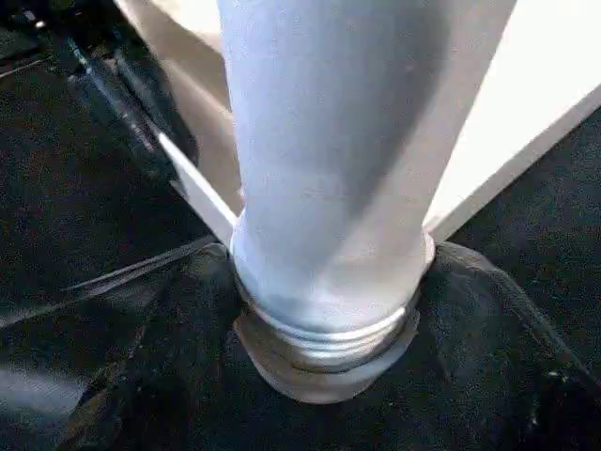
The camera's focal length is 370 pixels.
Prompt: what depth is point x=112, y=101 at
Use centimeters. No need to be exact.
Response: 13 cm

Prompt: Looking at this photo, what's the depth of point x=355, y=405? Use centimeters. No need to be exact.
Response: 12 cm

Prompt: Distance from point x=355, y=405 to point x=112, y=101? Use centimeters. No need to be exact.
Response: 14 cm

